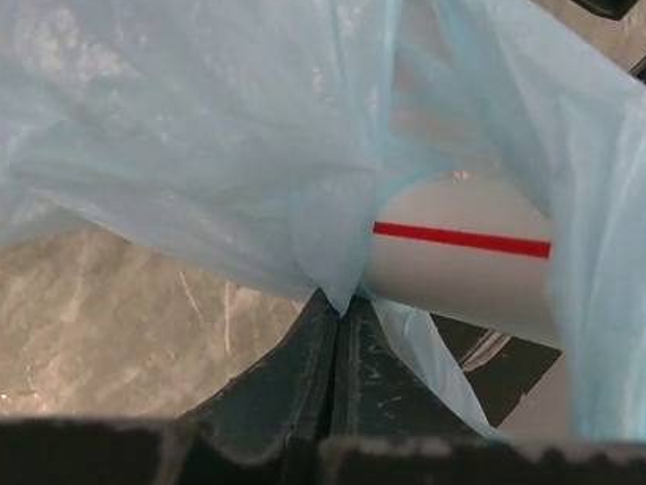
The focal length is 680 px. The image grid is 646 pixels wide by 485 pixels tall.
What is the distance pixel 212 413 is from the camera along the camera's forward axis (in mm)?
84

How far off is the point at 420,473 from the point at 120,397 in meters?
0.304

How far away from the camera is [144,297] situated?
31.6cm

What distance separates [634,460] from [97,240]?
0.959 feet

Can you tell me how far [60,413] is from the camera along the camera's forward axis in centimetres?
30.3

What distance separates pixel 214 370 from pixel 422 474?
312mm

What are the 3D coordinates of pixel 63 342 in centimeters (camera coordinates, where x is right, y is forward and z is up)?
(-11.0, 30.1, -4.2)

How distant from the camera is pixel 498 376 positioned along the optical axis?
0.422 meters

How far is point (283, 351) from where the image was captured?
107mm

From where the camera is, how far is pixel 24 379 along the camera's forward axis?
29.5 cm

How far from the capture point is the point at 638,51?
46.6cm

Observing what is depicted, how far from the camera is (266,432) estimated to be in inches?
3.00

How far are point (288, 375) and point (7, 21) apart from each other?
20.2 cm

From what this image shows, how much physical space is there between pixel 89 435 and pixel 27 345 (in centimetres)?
28.3

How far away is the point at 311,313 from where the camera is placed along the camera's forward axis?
12.6 cm

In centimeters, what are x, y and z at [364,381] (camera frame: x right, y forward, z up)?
(0.6, 9.3, -1.9)

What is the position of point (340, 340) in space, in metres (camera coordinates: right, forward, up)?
(0.003, 0.112, -0.016)
